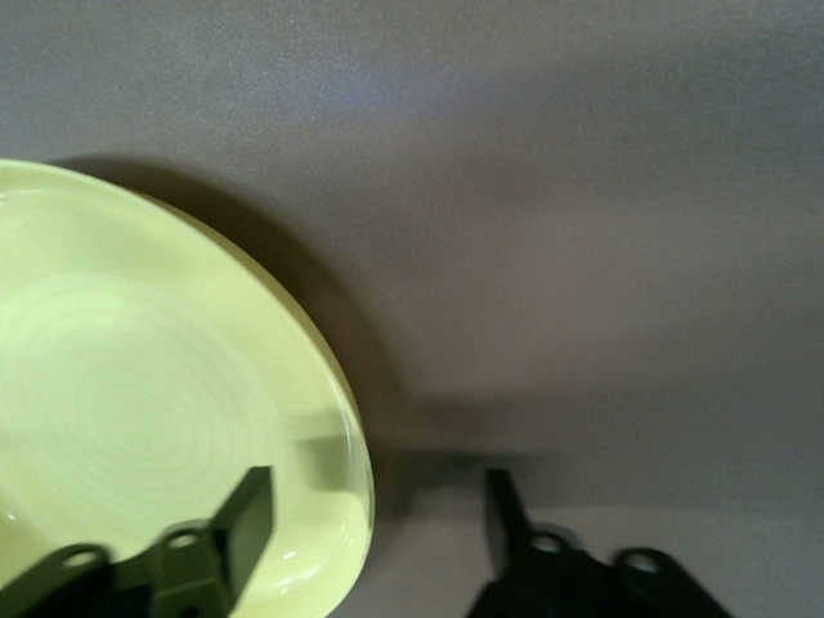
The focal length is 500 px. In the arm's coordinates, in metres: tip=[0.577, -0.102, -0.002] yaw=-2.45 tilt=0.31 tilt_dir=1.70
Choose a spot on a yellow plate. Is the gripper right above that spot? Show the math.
Yellow plate: pixel (164, 370)
Spot straight below the gripper: (382, 492)
Error right in the image ≈ -0.067 m
Error up in the image ≈ 0.043 m
Image right, in the arm's axes = (cos(yaw), sin(yaw)) = (cos(-2.45), sin(-2.45)) = (-0.770, -0.638)
Image up, in the arm's axes = (-sin(yaw), cos(yaw)) = (0.638, -0.770)
Move = error right × image right + error up × image up = -0.067 × (-0.770, -0.638) + 0.043 × (0.638, -0.770) = (0.079, 0.010) m
New position = tip + move = (0.577, -0.102) + (0.079, 0.010) = (0.656, -0.092) m
Distance to move = √(0.079² + 0.010²) = 0.080 m
Lined up (within 0.02 m)? 0.080 ≥ 0.02, so no
